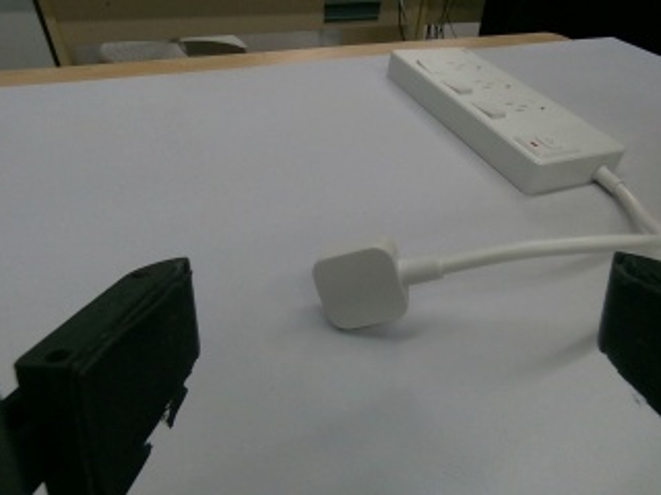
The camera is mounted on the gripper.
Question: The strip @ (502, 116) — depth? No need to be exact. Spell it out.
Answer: Thirty-three centimetres.

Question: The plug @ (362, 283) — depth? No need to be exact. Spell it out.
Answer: Nineteen centimetres.

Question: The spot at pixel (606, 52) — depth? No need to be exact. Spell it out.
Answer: Fifty-eight centimetres.

